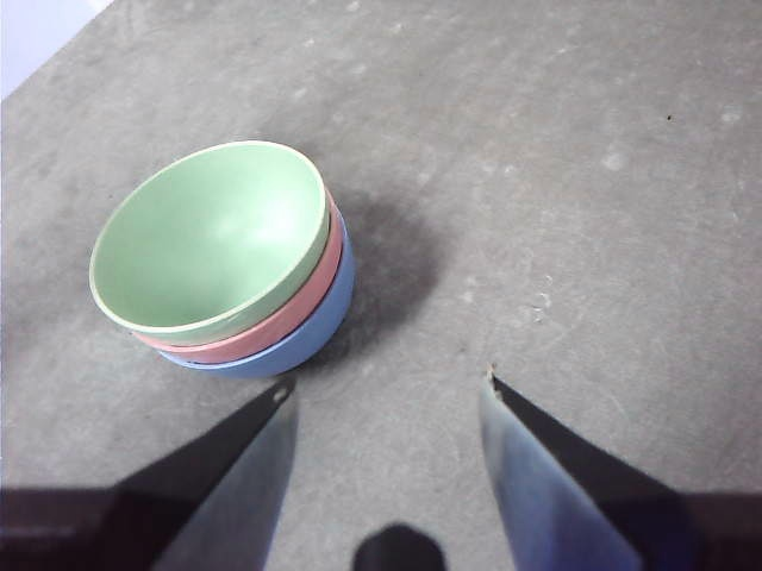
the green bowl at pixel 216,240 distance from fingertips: 0.31 m.
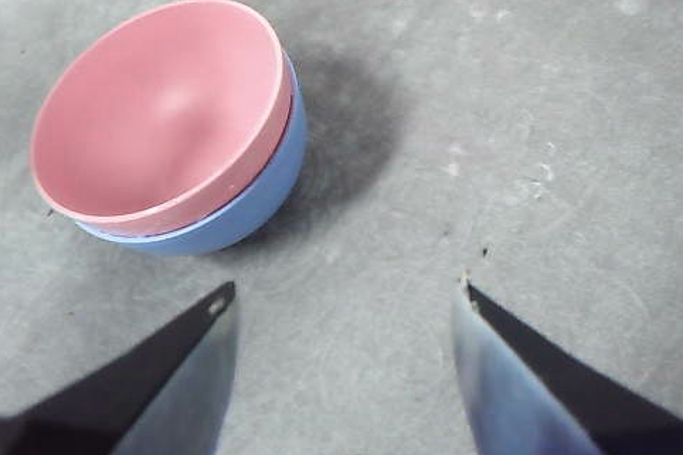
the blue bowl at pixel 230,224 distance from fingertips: 0.19 m.
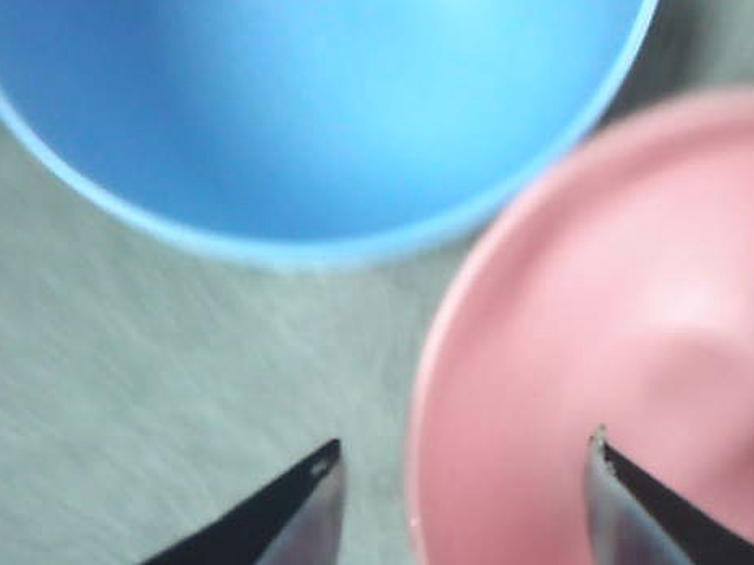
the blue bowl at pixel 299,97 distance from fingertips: 0.12 m.
